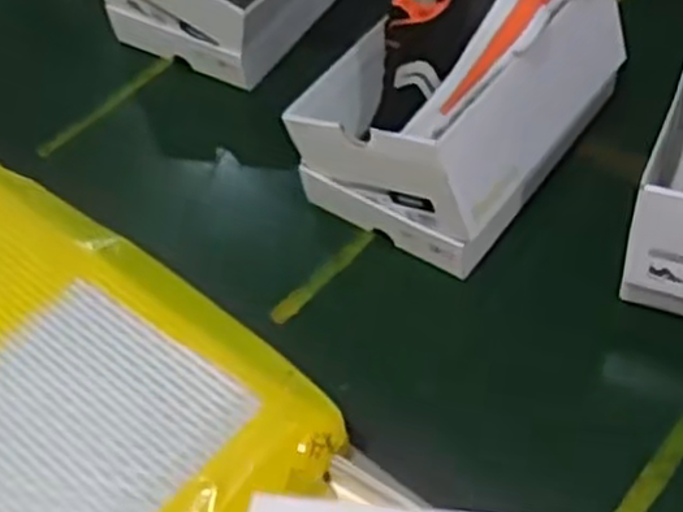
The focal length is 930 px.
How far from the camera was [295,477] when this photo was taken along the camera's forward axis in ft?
2.24

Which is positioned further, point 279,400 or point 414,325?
point 414,325

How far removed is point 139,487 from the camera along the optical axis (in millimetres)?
723

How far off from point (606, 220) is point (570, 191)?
0.05 m

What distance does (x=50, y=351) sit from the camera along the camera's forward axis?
0.81 meters

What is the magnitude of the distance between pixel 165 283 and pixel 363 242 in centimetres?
20.0

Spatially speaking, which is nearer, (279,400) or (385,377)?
(279,400)

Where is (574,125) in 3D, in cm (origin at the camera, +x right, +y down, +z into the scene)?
(23.5, -13.2, 92.7)

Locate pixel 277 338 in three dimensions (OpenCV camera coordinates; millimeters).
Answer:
(-59, 77, 872)

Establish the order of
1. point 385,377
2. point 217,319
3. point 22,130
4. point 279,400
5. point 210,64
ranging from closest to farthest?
point 279,400 < point 217,319 < point 385,377 < point 210,64 < point 22,130

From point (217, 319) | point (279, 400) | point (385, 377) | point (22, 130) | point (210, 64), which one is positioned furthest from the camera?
point (22, 130)

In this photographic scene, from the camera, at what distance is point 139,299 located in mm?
820

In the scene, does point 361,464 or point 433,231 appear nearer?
point 361,464

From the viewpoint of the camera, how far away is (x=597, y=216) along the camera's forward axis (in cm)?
89.1

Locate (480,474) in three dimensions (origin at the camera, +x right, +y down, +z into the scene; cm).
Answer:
(13.3, 20.9, 87.2)

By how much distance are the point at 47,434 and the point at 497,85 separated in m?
0.47

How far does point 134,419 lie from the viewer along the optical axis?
76.3 cm

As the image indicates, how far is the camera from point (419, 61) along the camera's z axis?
2.791ft

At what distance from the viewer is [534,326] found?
88.0cm

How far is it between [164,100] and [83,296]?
332 millimetres

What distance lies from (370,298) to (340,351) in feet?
0.19

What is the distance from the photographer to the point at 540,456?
87.2 centimetres

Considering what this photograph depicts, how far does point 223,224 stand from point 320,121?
160mm
